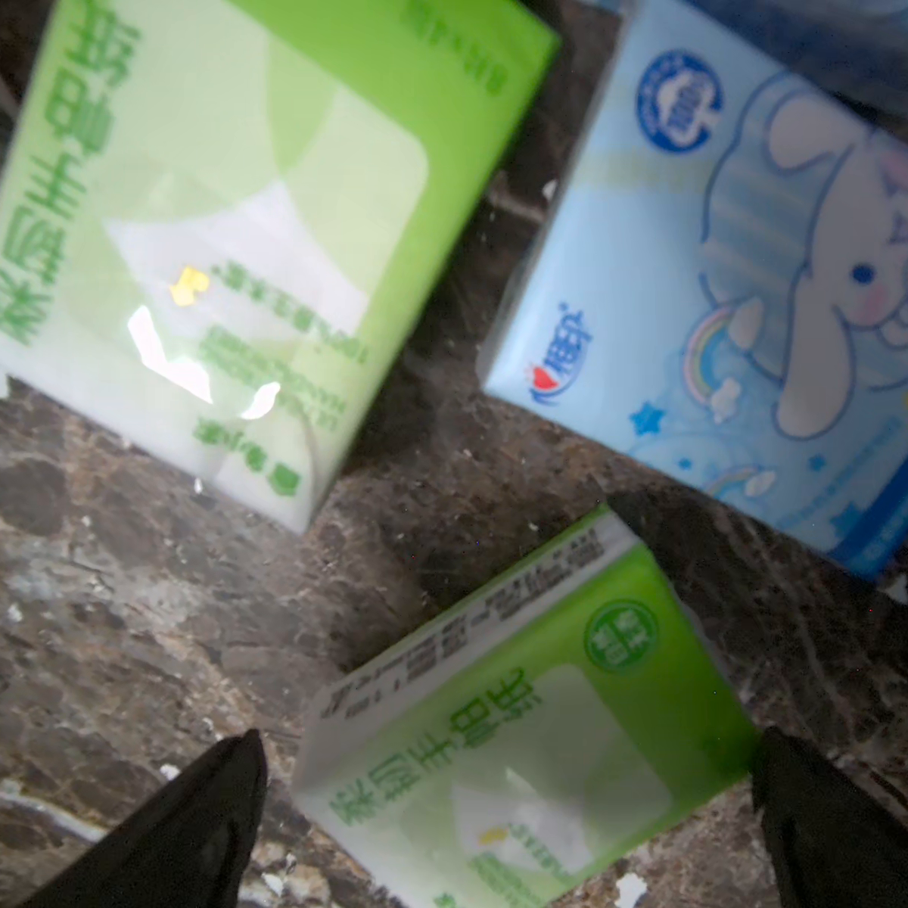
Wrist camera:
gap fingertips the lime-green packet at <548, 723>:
1.6 centimetres
